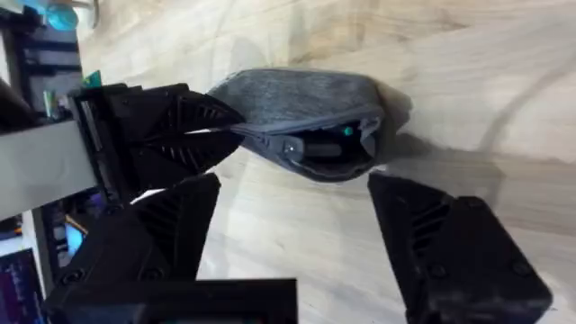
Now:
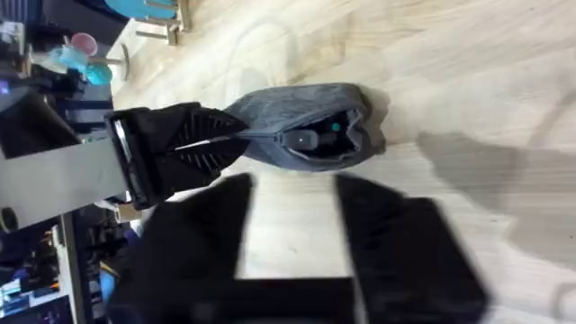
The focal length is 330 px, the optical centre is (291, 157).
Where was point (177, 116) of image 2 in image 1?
[160, 102]
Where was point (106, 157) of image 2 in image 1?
[69, 143]
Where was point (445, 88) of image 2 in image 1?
[485, 100]
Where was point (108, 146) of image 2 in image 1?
[73, 131]
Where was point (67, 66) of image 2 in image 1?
[24, 4]
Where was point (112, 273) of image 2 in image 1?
[79, 228]
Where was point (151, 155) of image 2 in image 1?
[126, 143]
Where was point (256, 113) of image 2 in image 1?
[254, 103]
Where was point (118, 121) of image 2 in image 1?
[85, 102]
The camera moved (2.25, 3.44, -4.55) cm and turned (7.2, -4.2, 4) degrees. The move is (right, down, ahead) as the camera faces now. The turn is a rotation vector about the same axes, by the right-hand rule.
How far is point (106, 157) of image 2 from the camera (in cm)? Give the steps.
Match in image 1: (69, 143)
Lens distortion: small
Without the rotation = (69, 143) rotated by (-7.2, 4.2, -4) degrees = (102, 198)
Shift in y = 198 - 157 = 41 px
Pixels from centre = 198 - 157 = 41 px
Depth = (focal length · move down - pixels from centre · move ahead) / shift = (330 · 3.44 - 41 · (-4.55)) / 41 = (1135.2 - (-186.55)) / 41 = 1321.75 / 41 = 32.2 cm
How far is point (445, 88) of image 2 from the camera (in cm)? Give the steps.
Match in image 1: (485, 100)
Lens distortion: small
Without the rotation = (485, 100) rotated by (-7.2, 4.2, -4) degrees = (512, 126)
Shift in x = 512 - 445 = 67 px
Pixels from centre = 512 - 291 = 221 px
Depth = (focal length · move right - pixels from centre · move ahead) / shift = (330 · 2.25 - 221 · (-4.55)) / 67 = (742.5 - (-1005.55)) / 67 = 1748.05 / 67 = 26.1 cm
